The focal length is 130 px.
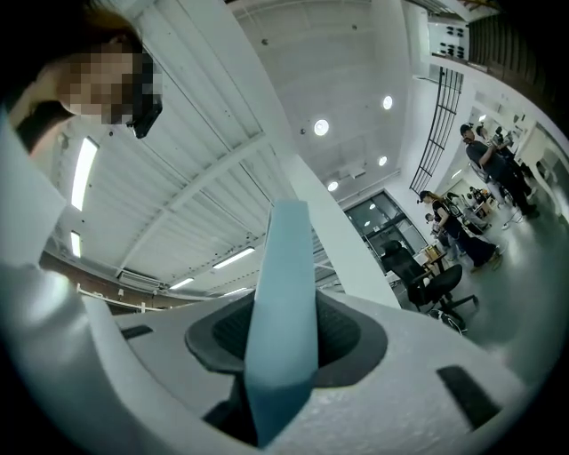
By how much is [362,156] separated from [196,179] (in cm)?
716.6

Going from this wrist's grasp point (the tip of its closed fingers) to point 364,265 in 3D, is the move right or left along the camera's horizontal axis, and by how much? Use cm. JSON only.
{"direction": "right", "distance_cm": 49.9}

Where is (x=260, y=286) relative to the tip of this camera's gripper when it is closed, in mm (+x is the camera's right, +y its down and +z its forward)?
(-11, -8, -17)

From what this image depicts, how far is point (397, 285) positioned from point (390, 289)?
4842mm

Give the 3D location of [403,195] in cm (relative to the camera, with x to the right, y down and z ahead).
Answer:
(606.0, -144.8, 559.9)

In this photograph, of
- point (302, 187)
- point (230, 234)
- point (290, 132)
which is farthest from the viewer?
point (230, 234)

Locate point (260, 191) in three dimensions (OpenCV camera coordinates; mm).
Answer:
(-442, -546, 2202)

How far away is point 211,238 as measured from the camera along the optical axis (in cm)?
276.6

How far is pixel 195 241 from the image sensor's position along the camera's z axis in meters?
2.655

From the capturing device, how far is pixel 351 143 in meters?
5.208

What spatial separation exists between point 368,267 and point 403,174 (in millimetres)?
8193

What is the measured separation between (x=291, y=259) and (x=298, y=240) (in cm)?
1.8

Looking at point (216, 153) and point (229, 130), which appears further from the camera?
point (216, 153)

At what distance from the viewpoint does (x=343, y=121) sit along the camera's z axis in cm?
435.4

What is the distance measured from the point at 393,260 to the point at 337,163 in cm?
588.2

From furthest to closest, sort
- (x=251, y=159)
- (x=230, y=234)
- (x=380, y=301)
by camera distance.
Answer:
(x=230, y=234), (x=251, y=159), (x=380, y=301)

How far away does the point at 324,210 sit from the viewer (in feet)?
3.470

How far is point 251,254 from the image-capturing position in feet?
12.704

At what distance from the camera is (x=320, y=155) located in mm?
5441

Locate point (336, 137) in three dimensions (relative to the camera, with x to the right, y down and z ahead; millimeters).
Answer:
(2109, -3643, 4885)

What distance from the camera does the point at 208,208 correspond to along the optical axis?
2.120m

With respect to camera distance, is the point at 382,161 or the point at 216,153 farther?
the point at 382,161

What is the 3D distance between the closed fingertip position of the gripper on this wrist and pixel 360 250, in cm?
87.0

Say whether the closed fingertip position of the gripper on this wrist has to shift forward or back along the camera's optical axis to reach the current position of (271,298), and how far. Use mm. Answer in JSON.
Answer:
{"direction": "back", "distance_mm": 22}

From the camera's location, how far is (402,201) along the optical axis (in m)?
5.532

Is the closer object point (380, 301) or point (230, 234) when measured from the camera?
point (380, 301)

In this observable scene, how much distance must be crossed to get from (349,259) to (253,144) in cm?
151.0
